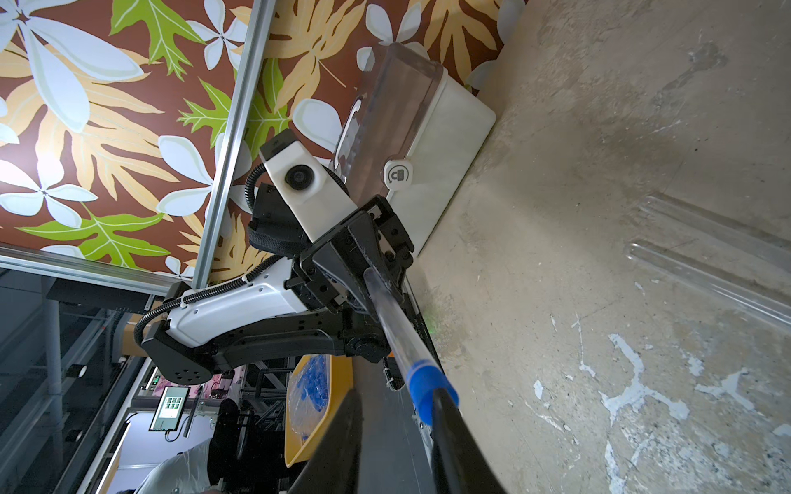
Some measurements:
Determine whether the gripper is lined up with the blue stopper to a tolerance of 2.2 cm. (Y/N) Y
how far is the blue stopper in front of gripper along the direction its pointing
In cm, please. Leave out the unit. 0.9
